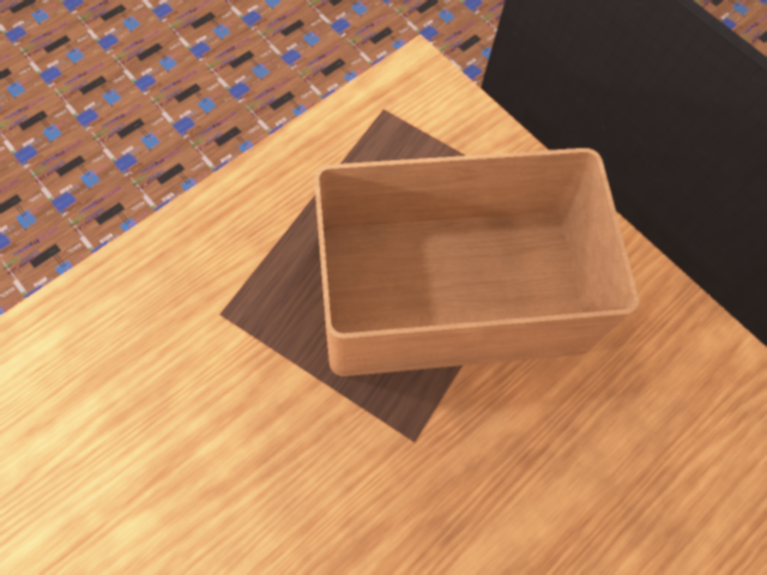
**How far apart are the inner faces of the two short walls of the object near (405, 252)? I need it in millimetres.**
348 millimetres

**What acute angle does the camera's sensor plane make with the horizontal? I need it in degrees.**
22°

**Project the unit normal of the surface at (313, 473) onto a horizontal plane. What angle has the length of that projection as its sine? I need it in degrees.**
0°

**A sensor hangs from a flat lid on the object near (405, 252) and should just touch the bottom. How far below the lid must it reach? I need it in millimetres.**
156 millimetres

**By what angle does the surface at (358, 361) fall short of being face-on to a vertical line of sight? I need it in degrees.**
90°

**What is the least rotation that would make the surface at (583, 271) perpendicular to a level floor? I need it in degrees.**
0°

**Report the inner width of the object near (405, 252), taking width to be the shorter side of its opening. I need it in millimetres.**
211 millimetres

